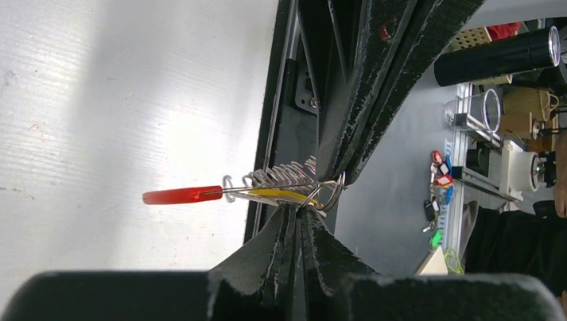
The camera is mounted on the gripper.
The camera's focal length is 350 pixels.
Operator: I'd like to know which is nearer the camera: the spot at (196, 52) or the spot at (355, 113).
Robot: spot at (355, 113)
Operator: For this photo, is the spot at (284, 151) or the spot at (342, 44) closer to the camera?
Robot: spot at (342, 44)
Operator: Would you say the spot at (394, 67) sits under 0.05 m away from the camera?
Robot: No
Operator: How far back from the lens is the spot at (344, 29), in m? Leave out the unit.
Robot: 0.121
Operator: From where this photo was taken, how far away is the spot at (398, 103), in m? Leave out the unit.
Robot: 0.110
